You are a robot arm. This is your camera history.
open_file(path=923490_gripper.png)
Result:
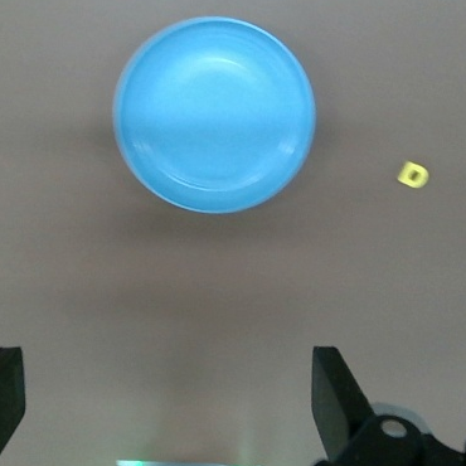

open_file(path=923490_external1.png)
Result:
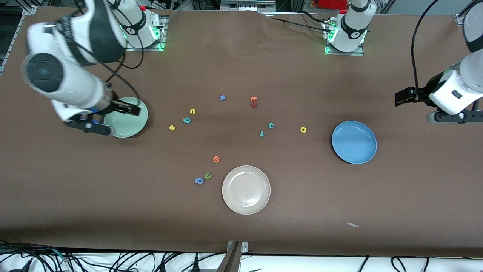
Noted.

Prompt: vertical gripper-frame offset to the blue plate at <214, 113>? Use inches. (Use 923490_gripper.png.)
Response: 3.7 inches up

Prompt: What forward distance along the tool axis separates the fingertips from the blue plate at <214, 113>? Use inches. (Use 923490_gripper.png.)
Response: roughly 13.7 inches

